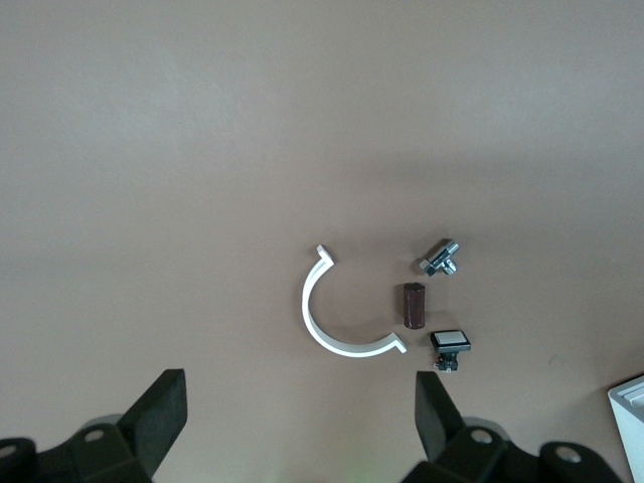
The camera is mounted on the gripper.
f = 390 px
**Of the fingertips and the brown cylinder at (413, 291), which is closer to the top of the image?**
the brown cylinder at (413, 291)

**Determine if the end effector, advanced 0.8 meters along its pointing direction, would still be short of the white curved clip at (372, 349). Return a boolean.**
false

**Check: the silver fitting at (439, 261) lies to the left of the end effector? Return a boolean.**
false

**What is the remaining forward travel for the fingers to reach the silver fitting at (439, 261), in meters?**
0.376 meters

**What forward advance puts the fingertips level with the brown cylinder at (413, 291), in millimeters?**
381 millimeters

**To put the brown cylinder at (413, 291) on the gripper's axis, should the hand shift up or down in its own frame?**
down

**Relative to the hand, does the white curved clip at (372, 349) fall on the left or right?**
right

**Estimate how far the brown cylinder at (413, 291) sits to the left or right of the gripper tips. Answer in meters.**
right 0.133 meters

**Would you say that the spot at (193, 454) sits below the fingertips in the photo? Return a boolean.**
true

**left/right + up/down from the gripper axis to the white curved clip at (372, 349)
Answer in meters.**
right 0.080 meters / down 0.126 meters

